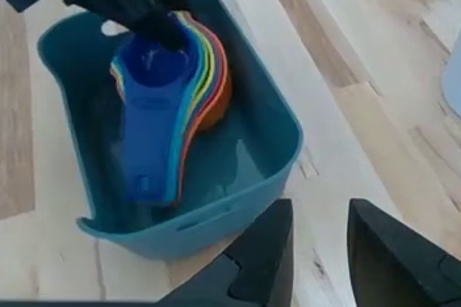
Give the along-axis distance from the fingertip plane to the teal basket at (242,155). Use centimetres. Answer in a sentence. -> The forward offset of the teal basket from the gripper's fingertips along the approach axis is 23.3 cm.
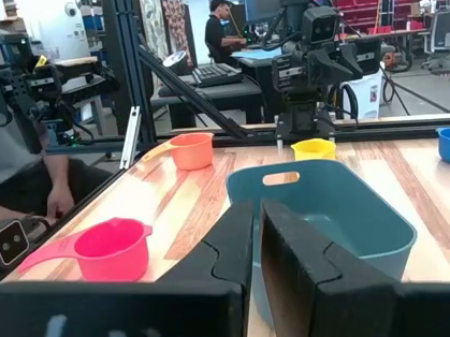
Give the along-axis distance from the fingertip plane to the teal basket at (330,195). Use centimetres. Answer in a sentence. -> The forward offset of the teal basket from the gripper's fingertips along the approach axis is 29.9 cm.
